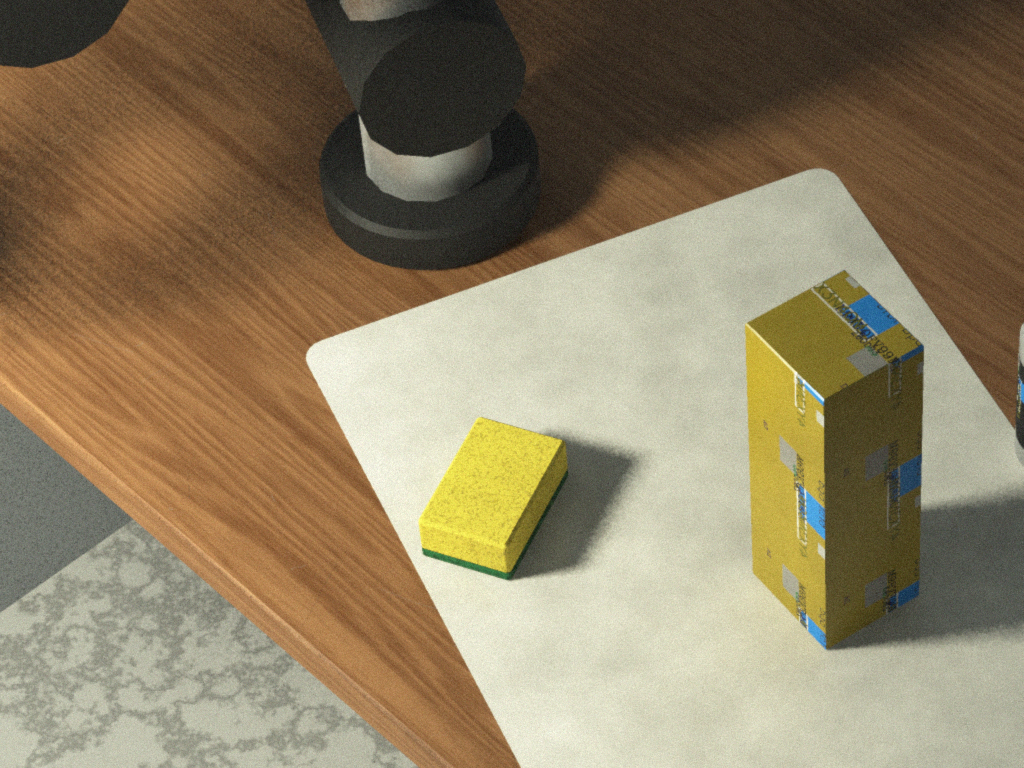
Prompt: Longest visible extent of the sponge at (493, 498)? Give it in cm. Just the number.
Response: 9

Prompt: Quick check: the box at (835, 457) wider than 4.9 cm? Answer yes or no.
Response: yes

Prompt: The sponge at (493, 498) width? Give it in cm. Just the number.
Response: 6

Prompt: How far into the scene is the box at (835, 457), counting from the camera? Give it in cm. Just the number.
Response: 199

